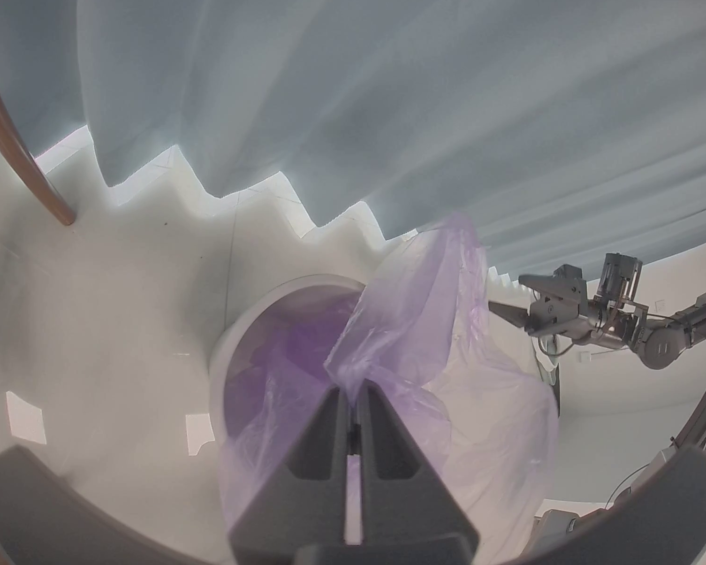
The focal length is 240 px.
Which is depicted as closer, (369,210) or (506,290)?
(369,210)

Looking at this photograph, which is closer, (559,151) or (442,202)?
(559,151)

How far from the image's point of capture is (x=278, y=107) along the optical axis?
224mm

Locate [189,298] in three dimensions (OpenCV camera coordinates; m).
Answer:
(-0.266, 0.031, 0.349)

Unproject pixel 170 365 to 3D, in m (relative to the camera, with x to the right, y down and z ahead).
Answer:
(-0.279, 0.134, 0.311)

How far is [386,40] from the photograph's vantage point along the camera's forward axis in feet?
0.665

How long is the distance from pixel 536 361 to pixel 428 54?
1.855 meters

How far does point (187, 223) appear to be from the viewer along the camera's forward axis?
1.190 feet

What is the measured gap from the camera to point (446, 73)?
0.682ft

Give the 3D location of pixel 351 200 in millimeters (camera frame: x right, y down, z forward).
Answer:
(-3, -144, 411)

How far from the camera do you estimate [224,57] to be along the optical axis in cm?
17.1

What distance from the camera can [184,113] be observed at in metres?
0.262

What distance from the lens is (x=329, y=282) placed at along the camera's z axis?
23.7cm

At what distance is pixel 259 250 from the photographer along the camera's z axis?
44.2 cm

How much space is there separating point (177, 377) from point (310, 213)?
0.381 m

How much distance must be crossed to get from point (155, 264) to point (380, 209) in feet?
1.607

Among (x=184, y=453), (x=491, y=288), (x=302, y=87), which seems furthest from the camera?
(x=491, y=288)

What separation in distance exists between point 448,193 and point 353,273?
280 millimetres

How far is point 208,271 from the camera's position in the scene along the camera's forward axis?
14.79 inches

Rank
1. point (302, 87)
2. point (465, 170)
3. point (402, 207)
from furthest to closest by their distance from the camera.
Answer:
point (402, 207) → point (465, 170) → point (302, 87)

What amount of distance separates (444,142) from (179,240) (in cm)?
43.3

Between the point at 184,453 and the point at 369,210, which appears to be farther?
the point at 369,210

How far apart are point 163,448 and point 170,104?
0.508 metres
